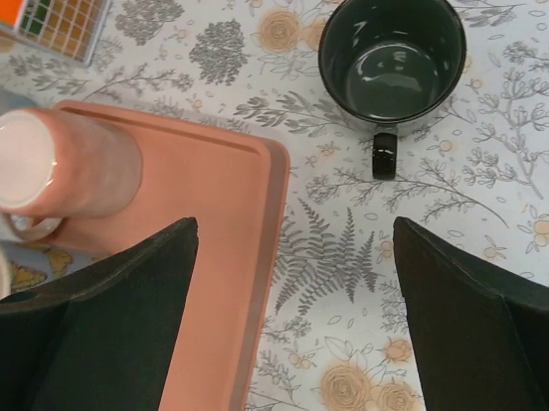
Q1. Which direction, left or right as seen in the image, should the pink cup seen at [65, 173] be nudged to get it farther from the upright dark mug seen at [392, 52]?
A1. left

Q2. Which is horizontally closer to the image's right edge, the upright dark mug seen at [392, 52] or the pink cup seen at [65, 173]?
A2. the upright dark mug

